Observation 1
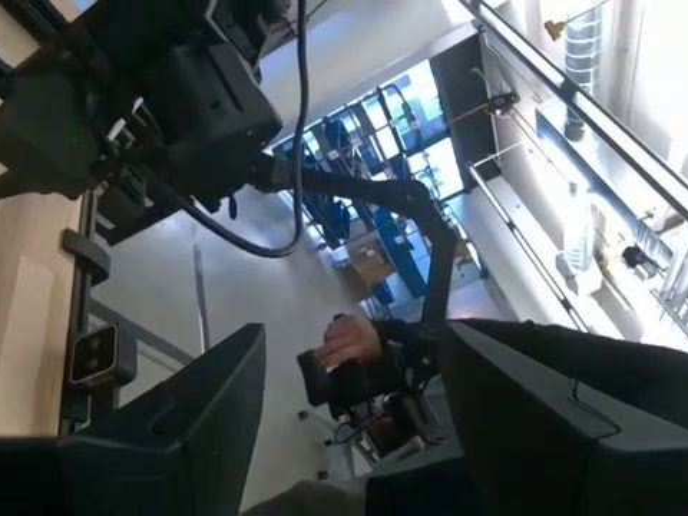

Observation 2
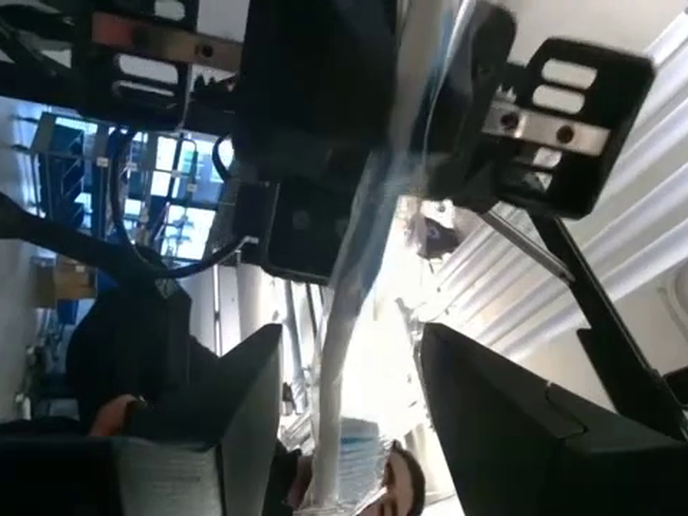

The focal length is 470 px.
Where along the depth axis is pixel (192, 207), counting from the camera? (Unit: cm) About 520 centimeters
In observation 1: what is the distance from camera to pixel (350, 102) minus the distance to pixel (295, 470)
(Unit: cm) About 212 centimeters
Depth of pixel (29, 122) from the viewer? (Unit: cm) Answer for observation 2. About 414 centimeters
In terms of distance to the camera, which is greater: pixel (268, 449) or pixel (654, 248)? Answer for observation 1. Pixel (654, 248)
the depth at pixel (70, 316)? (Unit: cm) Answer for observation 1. About 40 centimeters
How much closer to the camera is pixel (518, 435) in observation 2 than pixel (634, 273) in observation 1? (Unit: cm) 370 centimeters
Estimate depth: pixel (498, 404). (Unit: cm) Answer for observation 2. About 7 centimeters
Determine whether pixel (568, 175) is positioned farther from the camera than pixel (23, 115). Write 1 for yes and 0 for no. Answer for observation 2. 0
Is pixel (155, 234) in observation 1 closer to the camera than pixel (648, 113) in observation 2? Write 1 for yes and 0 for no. 0
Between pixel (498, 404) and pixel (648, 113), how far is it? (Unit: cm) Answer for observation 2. About 187 centimeters
